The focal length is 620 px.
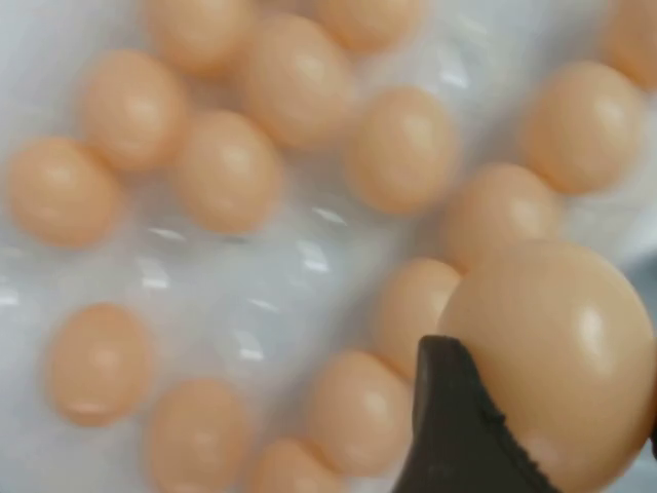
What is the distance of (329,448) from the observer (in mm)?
258

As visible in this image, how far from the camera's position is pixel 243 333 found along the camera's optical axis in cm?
29.2

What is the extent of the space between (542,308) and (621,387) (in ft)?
0.06

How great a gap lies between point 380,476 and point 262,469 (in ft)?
0.16

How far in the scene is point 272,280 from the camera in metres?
0.29

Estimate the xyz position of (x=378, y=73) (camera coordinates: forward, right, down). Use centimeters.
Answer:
(28.4, 2.1, -8.1)

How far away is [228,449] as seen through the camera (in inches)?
10.45

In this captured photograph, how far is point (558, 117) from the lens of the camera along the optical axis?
24.6 cm

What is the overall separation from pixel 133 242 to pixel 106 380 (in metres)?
0.07

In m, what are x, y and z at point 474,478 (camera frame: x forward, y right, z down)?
(0.066, 0.015, 0.024)

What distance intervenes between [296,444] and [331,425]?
0.074 feet

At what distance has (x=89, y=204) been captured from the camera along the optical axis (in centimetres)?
25.1

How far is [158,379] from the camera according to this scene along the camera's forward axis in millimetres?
287

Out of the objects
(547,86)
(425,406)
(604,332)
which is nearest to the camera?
(425,406)

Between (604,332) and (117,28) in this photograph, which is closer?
(604,332)

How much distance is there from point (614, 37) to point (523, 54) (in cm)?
4.0

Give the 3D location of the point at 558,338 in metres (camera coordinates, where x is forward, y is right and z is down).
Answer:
(0.108, 0.039, 0.015)

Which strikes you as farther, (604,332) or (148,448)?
(148,448)

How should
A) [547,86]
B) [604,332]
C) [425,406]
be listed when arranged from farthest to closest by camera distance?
[547,86] > [604,332] > [425,406]

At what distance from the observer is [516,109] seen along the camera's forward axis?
28.3cm

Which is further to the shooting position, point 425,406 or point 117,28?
point 117,28

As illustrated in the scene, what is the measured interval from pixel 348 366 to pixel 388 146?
0.300 feet

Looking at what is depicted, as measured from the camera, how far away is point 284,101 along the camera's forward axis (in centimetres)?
25.0
